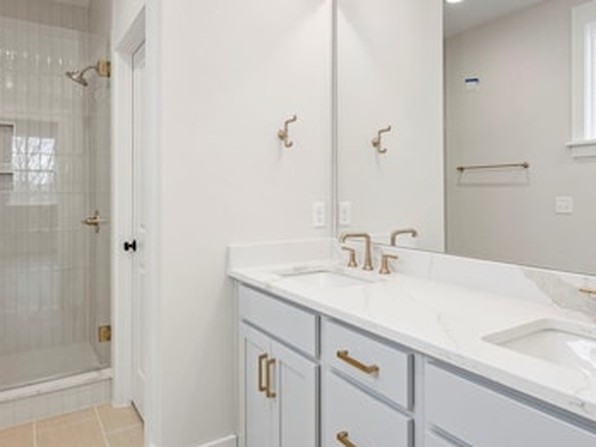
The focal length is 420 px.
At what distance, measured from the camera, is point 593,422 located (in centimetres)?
73

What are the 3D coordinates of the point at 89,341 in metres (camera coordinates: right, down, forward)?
(-1.45, 0.80, 2.99)

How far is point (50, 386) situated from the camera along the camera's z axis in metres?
2.42

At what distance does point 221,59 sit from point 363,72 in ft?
2.23

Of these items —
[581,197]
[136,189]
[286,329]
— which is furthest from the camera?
[136,189]

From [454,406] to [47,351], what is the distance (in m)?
2.86

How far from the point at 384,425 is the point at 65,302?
261 cm

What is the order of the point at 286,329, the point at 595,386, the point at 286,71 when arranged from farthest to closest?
1. the point at 286,71
2. the point at 286,329
3. the point at 595,386

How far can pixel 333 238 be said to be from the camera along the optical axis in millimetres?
2100

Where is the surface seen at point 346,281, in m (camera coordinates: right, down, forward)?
(0.21, 0.24, 1.84)

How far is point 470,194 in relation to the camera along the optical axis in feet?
5.09

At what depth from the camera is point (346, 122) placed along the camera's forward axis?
203 cm

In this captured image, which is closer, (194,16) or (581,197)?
(581,197)

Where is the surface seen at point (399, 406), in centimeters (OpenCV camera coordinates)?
(25, 44, 108)

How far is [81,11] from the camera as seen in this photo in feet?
11.0

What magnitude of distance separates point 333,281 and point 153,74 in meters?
1.15

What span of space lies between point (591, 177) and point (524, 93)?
1.14ft

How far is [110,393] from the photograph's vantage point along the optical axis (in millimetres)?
2581

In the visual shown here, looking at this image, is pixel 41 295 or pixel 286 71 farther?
pixel 41 295

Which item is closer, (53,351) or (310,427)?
(310,427)

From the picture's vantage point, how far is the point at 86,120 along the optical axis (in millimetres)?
2840

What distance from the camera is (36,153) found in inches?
108

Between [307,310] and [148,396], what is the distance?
0.96 meters
